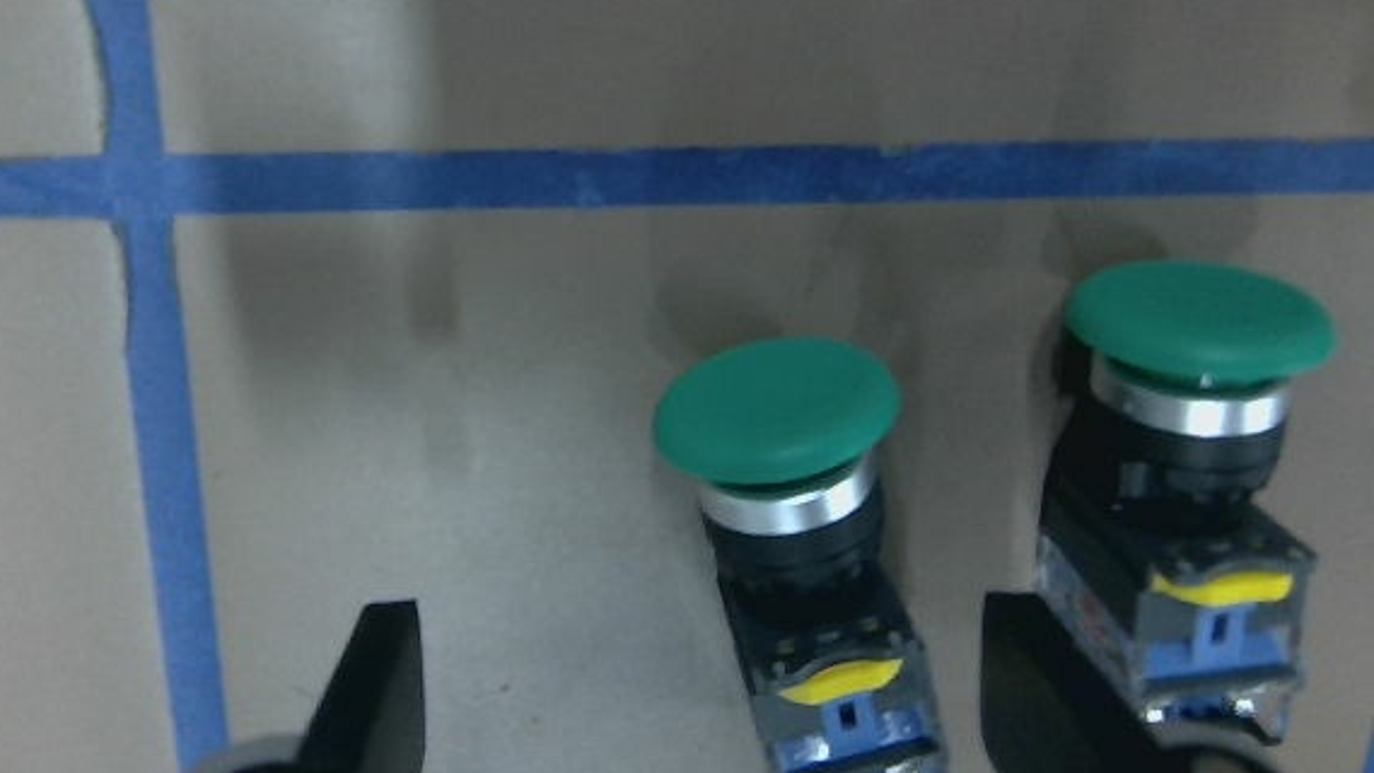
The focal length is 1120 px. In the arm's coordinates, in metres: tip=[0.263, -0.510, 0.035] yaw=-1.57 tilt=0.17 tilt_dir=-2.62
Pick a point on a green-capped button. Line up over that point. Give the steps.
Green-capped button: at (776, 409)
Where the gripper would land: (657, 494)
Error right in the picture: about 0.016 m
Error up in the picture: about 0.026 m
Picture right, in the arm's axes = (cos(yaw), sin(yaw)) = (cos(-1.57), sin(-1.57)) = (0.001, -1.000)
Picture up, in the arm's axes = (-sin(yaw), cos(yaw)) = (1.000, 0.001)
Move = error right * picture right + error up * picture up = 0.016 * (0.001, -1.000) + 0.026 * (1.000, 0.001) = (0.026, -0.016) m
Goal = tip + move = (0.263, -0.510) + (0.026, -0.016) = (0.289, -0.526) m
Length of the move = sqrt(0.026^2 + (-0.016)^2) = 0.031 m
Lined up already (within 0.02 m)? 0.031 >= 0.02, so no
